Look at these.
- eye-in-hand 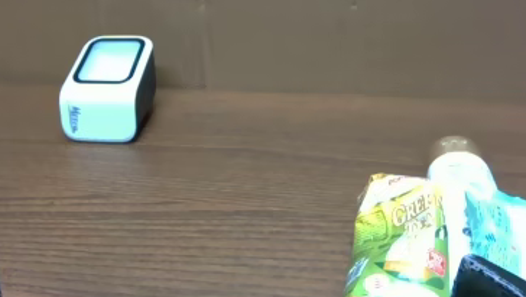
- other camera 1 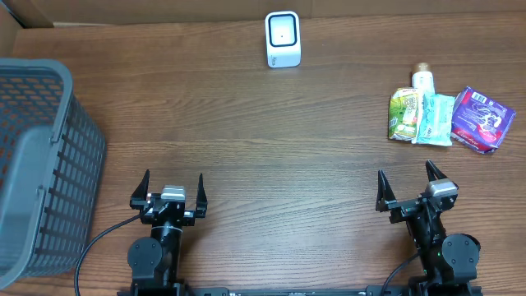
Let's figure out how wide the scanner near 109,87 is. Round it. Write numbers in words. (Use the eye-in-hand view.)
eleven centimetres
